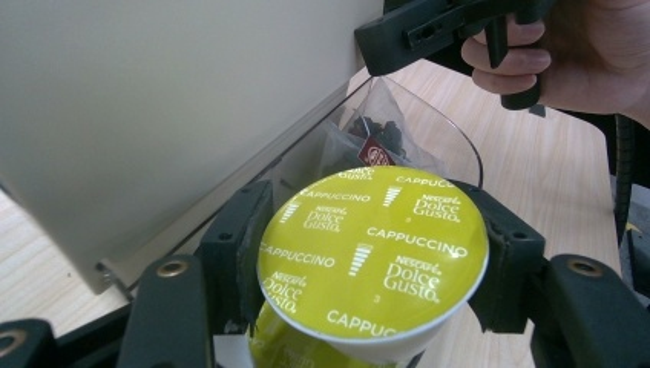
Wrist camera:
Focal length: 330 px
1. Using depth, how far is the capsule at pixel (373, 249) from the spot at (546, 85)? In cm, please.
21.7
2. Say which is more distant from the camera: the spot at (482, 16) or the capsule at pixel (373, 249).
spot at (482, 16)
3. What's the distance from my viewpoint to the spot at (390, 180)? In cm, please.
9.2
4. depth from camera for the spot at (83, 298)
In cm, please.
19.7
5. I want the one farther from the camera, the spot at (423, 151) or the spot at (36, 213).
spot at (423, 151)
6. Depth check: which is nearer the camera, the spot at (546, 85) or the spot at (80, 129)?
spot at (80, 129)
